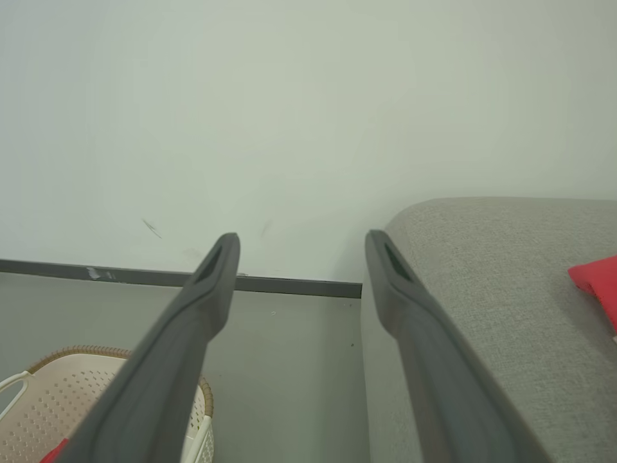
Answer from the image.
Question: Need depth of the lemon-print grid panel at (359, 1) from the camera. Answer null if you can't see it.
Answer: null

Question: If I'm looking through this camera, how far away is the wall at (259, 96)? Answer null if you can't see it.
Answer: 19.0 inches

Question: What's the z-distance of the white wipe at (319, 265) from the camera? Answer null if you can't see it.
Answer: null

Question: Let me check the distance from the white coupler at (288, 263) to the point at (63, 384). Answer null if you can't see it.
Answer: null

